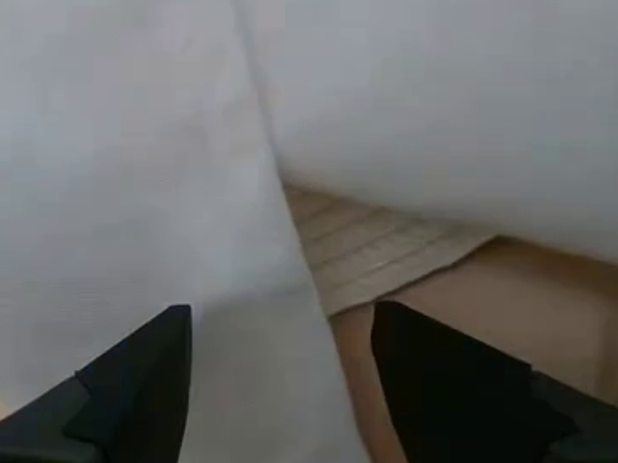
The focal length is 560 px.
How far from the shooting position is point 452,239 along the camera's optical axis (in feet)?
0.37

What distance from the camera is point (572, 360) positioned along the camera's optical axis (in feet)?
0.32

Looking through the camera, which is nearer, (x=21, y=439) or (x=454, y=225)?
(x=21, y=439)

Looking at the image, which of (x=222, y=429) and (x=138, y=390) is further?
(x=222, y=429)

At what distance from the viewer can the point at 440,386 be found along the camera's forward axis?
0.272 ft

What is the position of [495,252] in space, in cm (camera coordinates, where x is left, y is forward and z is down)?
(-3.4, 10.8, 0.4)

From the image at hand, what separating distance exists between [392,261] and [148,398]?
0.199 feet

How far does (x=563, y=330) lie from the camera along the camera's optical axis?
0.325ft

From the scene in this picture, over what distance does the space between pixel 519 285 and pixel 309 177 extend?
0.05 metres

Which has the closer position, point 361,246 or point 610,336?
point 610,336

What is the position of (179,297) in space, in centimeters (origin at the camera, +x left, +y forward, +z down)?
(3.1, 13.0, 1.6)

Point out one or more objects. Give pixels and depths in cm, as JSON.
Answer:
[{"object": "beige ribbed bowl", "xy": [385, 252], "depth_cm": 11.6}]

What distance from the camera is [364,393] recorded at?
4.44 inches

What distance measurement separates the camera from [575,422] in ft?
0.21

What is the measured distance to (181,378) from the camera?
0.296 ft

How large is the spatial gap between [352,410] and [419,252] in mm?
34

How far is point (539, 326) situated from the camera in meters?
0.10

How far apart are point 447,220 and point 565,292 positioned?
2.4 centimetres
